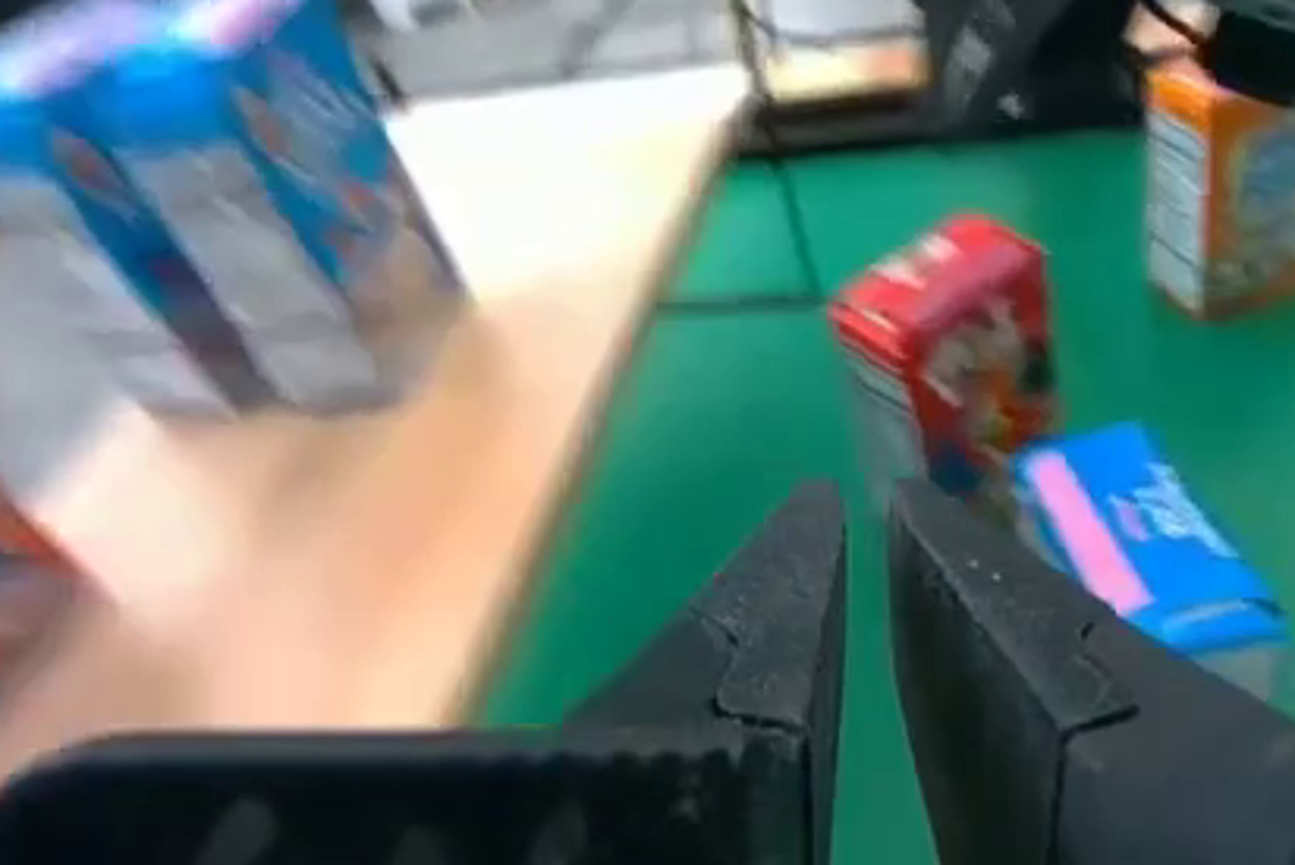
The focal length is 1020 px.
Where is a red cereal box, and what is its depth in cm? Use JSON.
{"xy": [941, 316], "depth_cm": 35.1}
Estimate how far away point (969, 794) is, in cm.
7.4
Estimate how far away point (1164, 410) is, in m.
0.459
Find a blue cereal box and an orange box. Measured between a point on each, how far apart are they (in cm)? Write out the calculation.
Blue cereal box: pixel (14, 108), depth ~ 28.5 cm
Orange box: pixel (1243, 155), depth ~ 44.3 cm
Difference in the image plane ~ 42.1 cm
Depth difference = 44.3 - 28.5 = 15.8 cm
Straight-line distance = sqrt(difference in the image plane**2 + depth difference**2) = sqrt(42.1**2 + 15.8**2) = 45.0 cm
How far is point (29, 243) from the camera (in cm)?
31.6
